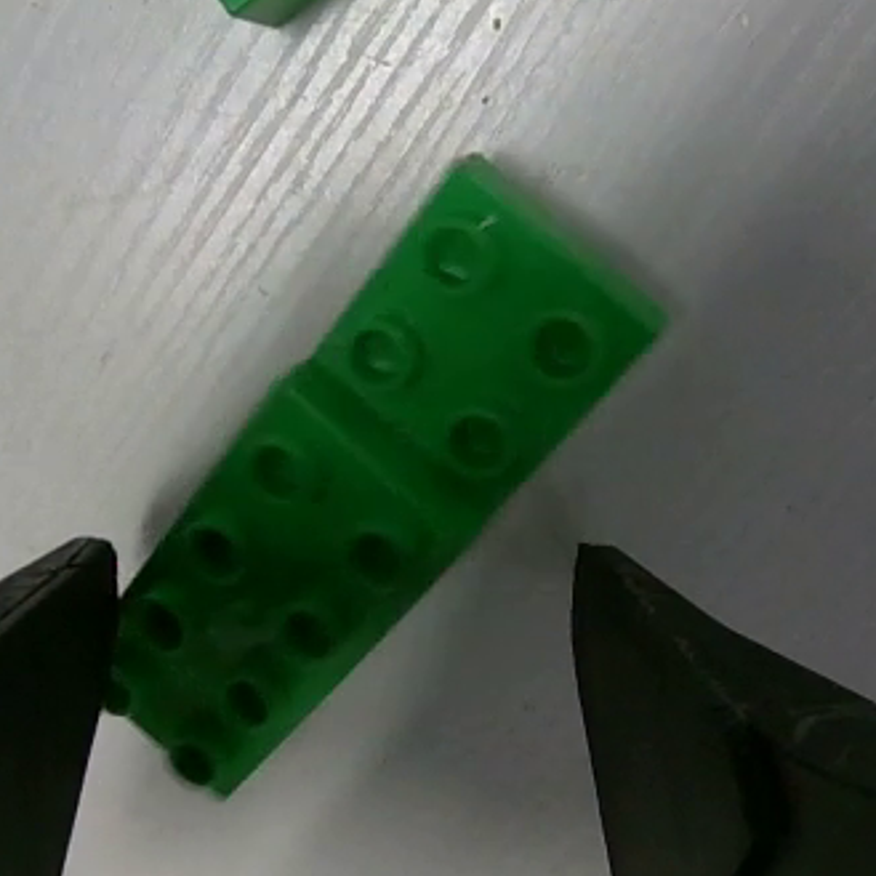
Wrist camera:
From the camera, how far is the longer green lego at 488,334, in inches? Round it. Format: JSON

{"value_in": 5}

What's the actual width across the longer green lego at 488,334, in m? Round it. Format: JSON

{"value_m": 0.03}

